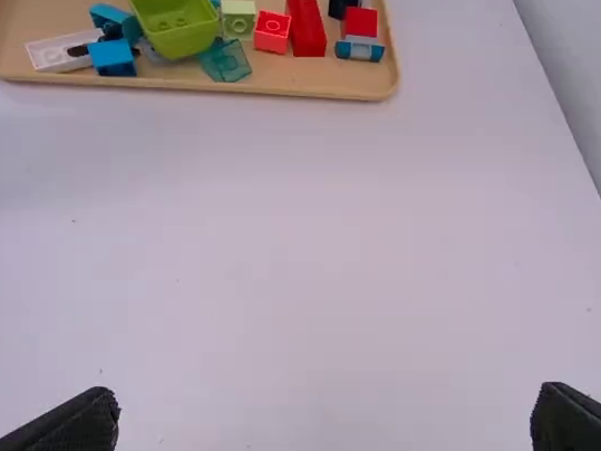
Which way would a fan aimed from the green block at (239, 12) at the blue block at (113, 57) push the air, left or right as seen by the camera? -> left
If the blue block at (113, 57) had been mistakenly moved to exactly where the green block at (239, 12) is, which way would it need to go back in the image, left or right? -> left
